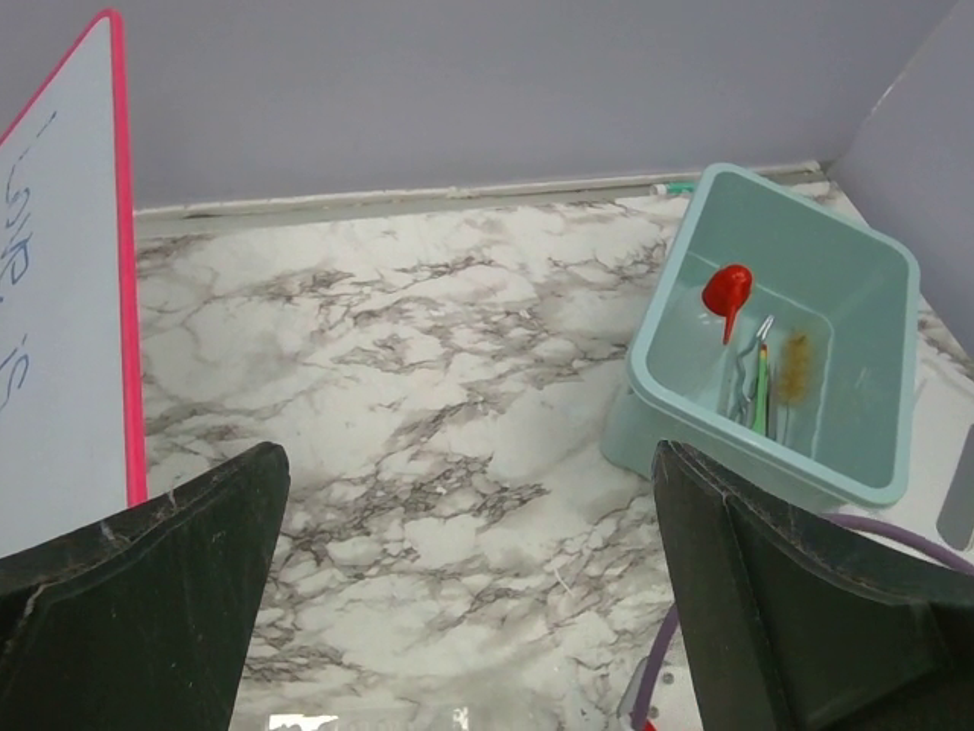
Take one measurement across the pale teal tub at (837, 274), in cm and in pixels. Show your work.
Real size ≈ 21.9 cm
Edge pixels: (648, 308), (912, 388)
Size in the image = √((912 − 648)² + (388 − 308)²) = 276 px
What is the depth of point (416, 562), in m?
0.503
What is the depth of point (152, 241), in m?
0.611
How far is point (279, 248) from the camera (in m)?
0.635
